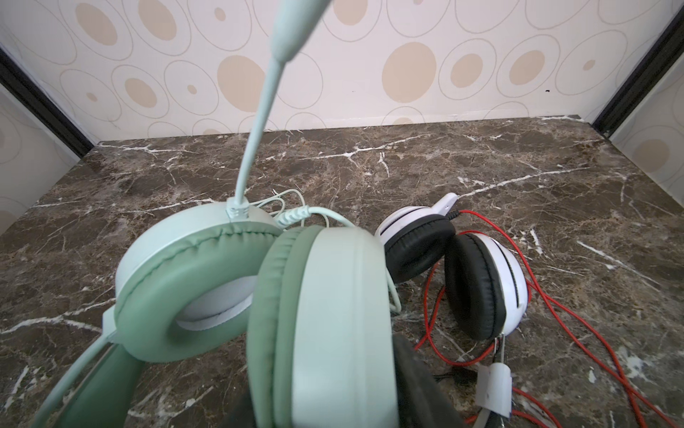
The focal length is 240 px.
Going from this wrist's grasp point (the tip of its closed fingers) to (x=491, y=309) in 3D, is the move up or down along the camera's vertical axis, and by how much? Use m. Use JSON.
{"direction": "down", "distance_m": 0.030}

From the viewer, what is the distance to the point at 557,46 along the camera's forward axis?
433 millimetres

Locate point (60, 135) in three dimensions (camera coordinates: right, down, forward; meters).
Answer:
(-0.640, -0.160, 0.544)

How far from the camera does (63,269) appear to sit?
364 mm

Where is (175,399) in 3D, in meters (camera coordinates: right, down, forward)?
(-0.176, 0.187, 0.254)

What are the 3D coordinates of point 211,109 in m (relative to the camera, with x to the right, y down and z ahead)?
(-0.288, -0.210, 0.532)

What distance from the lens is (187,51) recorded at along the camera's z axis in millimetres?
451

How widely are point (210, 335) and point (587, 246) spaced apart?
460 mm

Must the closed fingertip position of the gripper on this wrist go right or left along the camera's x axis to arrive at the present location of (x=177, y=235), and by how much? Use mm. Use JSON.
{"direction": "left", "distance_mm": 78}

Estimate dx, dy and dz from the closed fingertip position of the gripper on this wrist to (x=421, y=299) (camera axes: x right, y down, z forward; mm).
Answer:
(101, 53, 207)

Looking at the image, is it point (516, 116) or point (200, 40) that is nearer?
point (200, 40)

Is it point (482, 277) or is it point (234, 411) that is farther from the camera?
point (482, 277)

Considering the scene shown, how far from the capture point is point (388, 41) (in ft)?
1.430

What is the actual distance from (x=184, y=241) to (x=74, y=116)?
2.358ft

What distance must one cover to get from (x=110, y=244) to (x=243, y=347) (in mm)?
295

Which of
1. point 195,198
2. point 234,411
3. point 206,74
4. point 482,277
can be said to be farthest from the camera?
point 206,74

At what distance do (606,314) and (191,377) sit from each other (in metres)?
0.475

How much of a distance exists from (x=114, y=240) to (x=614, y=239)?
75.1cm

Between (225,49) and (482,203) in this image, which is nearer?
(482,203)

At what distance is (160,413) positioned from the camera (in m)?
0.248

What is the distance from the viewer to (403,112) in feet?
1.737

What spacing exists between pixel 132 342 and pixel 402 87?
0.529 metres

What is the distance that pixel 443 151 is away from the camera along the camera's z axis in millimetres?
472

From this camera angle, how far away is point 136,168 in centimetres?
50.4

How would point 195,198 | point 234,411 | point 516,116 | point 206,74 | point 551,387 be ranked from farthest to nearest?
point 516,116
point 206,74
point 195,198
point 551,387
point 234,411

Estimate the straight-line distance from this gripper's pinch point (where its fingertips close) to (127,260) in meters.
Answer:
0.108

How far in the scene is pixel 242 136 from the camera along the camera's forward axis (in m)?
0.552
